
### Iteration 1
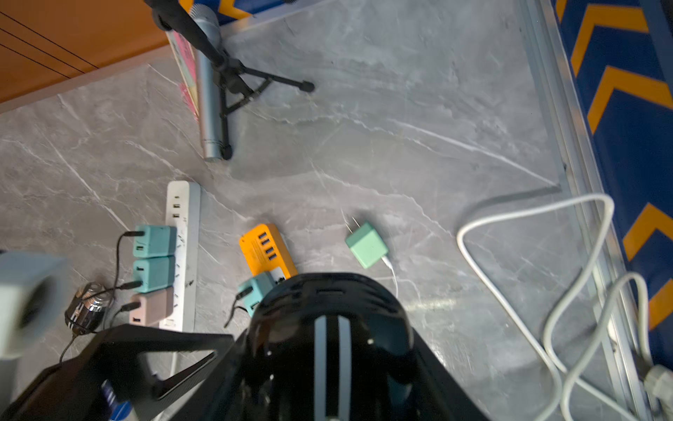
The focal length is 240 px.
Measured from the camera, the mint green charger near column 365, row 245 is 0.310 meters away.

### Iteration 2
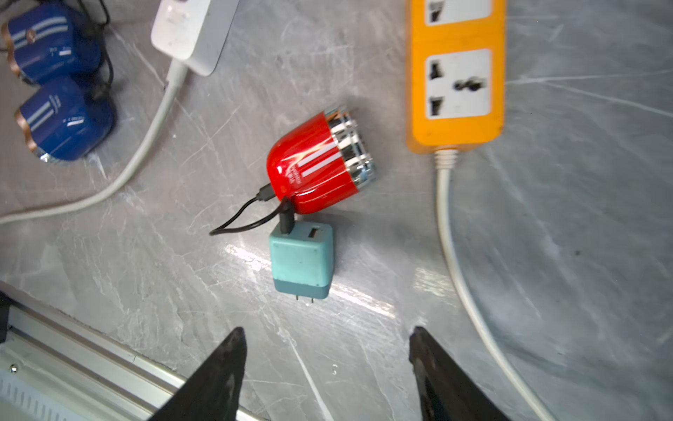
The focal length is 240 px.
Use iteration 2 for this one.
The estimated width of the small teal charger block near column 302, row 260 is 0.043 meters.
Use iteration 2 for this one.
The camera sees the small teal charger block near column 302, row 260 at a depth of 0.156 meters.
